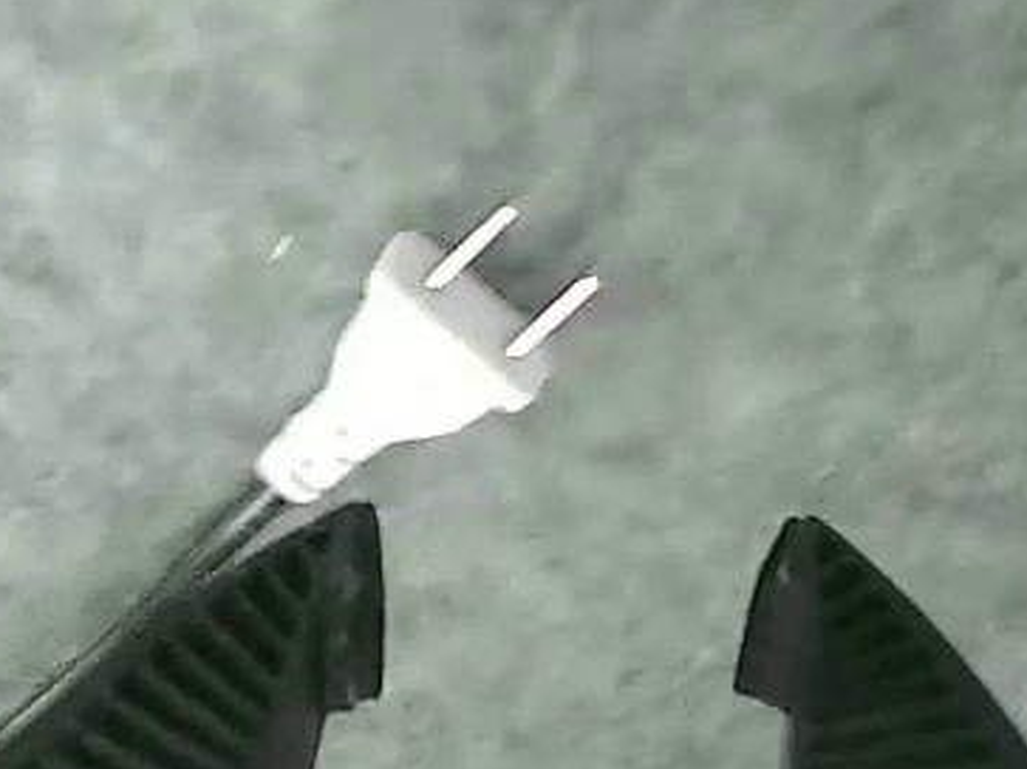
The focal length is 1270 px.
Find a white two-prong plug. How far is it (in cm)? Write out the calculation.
Location: (437, 346)
Opposite edges: (349, 323), (497, 411)
Apparent size = √((497 − 349)² + (411 − 323)²) = 172 px
Real size ≈ 2.1 cm
Distance from the camera = focal length × real size / apparent size = 1270 × 2.1 / 172 = 15.5 cm
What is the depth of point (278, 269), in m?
0.158
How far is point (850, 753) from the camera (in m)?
0.094
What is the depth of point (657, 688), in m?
0.188
